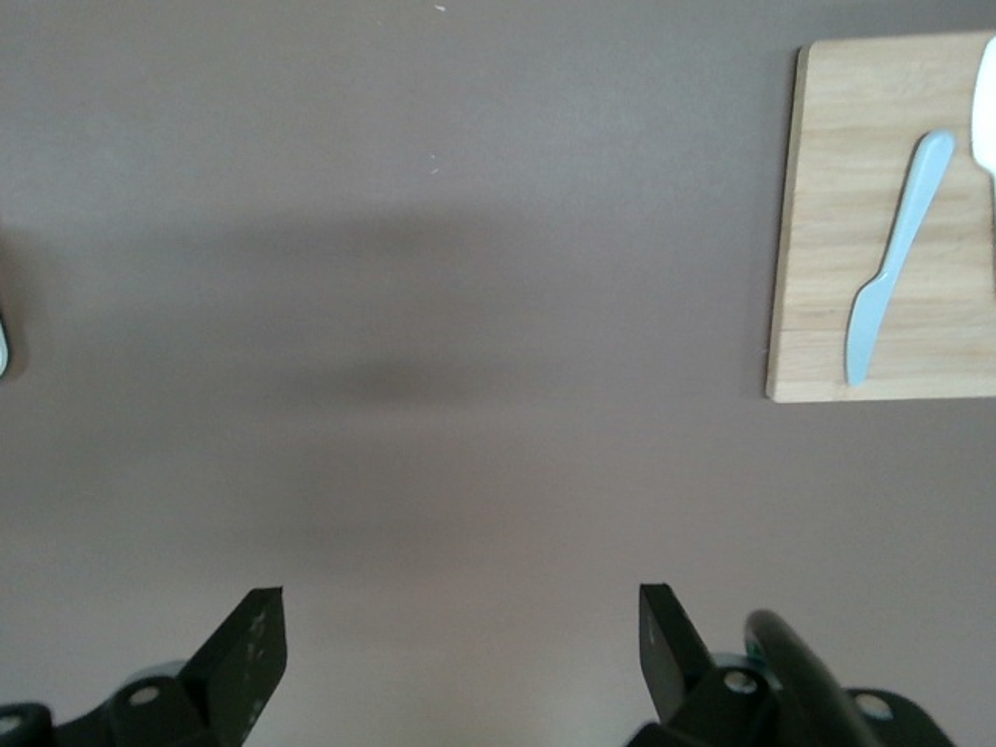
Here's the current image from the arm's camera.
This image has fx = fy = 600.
Is the wooden cutting board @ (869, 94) leftward or rightward of the gripper? Tell me briefly. Answer: Looks like right.
What forward advance puts the fingertips level with the wooden cutting board? Tell me briefly. Answer: 237 mm along the approach axis.
in gripper-cam coordinates, is the wooden cutting board an up move or a down move? Answer in a sentence. Answer: I'd say up.
